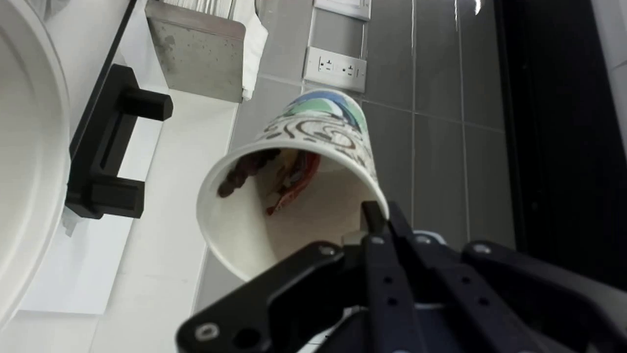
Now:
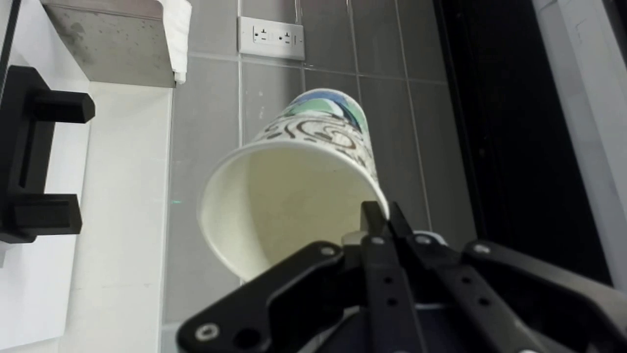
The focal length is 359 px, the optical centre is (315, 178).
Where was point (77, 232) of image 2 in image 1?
[138, 216]
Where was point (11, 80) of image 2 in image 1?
[111, 76]
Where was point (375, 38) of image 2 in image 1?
[436, 80]
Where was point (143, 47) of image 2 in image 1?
[221, 63]
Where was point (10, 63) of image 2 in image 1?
[113, 61]
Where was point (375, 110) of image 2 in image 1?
[427, 148]
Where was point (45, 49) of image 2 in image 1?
[141, 55]
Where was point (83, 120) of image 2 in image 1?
[162, 118]
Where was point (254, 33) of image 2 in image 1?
[320, 63]
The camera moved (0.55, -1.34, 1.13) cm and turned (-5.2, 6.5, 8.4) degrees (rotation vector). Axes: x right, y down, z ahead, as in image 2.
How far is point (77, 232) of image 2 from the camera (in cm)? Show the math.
Same point in image 1: (138, 216)
Lens distortion: small
Without the rotation = (138, 216) rotated by (5.2, -6.5, -8.4) degrees = (92, 215)
Shift in y = 215 - 232 = -17 px
Pixels from centre = 215 - 178 = 37 px
Depth = (focal length · move down - pixels from centre · move ahead) / shift = (359 · (-1.34) - 37 · 1.13) / (-17) = (-481.06 - 41.81) / (-17) = -522.87 / (-17) = 30.8 cm
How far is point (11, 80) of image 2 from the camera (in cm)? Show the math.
Same point in image 1: (111, 76)
Lens distortion: small
Without the rotation = (111, 76) rotated by (5.2, -6.5, -8.4) degrees = (29, 68)
Shift in x = 29 - 11 = 18 px
Pixels from centre = 29 - 315 = -286 px
Depth = (focal length · move right - pixels from centre · move ahead) / shift = (359 · 0.55 - (-286) · 1.13) / 18 = (197.45 - (-323.18)) / 18 = 520.63 / 18 = 28.9 cm
